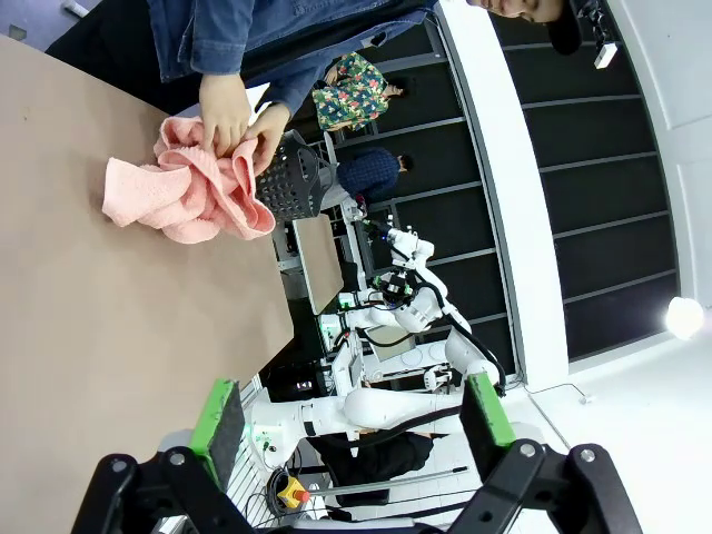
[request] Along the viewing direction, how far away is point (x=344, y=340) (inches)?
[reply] approx. 95.7 inches
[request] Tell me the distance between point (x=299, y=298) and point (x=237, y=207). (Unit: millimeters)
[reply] approx. 1555 millimeters
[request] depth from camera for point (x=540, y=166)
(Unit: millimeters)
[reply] approx. 3941 millimeters
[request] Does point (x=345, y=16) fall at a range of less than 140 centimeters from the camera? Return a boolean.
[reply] true
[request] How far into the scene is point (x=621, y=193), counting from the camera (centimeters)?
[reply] approx. 382.9 centimeters
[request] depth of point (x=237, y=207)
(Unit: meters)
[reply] approx. 0.651 meters
